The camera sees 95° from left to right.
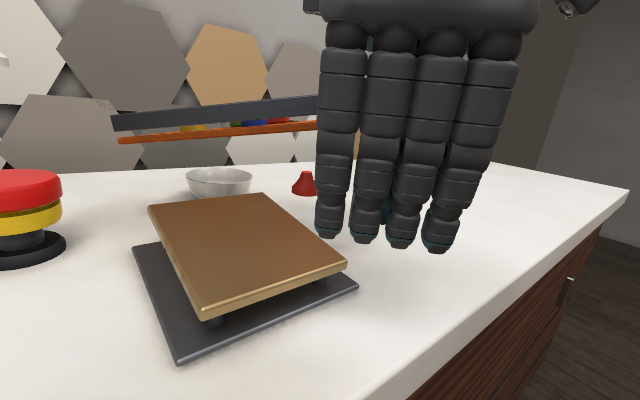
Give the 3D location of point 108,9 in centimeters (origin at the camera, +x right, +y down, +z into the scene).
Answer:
(-56.2, -50.6, 78.5)

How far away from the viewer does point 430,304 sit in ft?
1.09

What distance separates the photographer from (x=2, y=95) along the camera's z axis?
0.71 meters

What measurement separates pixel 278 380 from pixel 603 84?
468.6 centimetres

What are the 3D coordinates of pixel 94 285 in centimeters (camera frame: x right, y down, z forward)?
(-23.2, 8.8, 30.4)

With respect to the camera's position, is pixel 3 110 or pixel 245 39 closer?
pixel 3 110

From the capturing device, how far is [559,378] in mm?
1433

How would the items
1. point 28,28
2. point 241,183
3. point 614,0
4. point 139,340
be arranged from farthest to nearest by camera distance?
point 614,0
point 28,28
point 241,183
point 139,340

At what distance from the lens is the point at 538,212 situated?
2.413 ft

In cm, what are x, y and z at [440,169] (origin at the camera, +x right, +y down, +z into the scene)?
(8.2, -2.1, 20.1)

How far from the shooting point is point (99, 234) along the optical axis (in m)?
0.40

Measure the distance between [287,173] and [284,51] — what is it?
1.857 ft

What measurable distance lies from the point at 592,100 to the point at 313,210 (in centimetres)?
438.7

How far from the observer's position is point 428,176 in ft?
0.64

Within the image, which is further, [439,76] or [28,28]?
[28,28]

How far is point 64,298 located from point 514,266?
1.833 ft

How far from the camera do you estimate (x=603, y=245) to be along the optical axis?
3201 millimetres

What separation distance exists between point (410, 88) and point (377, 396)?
0.23 meters

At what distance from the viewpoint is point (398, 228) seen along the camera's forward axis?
22.0cm

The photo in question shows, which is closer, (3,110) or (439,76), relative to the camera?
(439,76)

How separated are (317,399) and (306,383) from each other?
0.01 m

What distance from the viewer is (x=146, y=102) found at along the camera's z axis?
90.2 centimetres

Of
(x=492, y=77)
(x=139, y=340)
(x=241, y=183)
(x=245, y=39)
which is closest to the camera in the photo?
(x=492, y=77)
